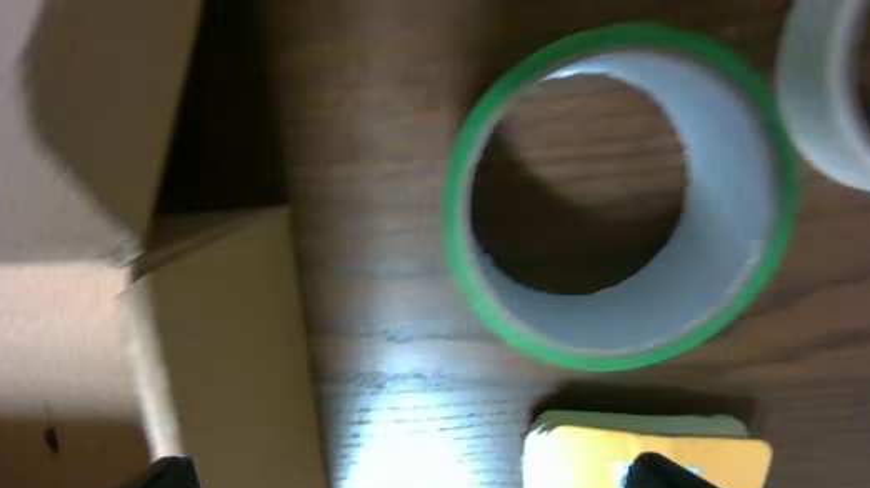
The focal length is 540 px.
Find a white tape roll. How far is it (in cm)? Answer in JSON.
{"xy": [837, 142], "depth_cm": 15.7}
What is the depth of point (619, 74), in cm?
17.1
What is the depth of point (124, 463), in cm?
23.7
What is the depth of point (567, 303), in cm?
19.2
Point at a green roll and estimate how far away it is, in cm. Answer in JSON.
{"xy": [622, 327], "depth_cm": 16.4}
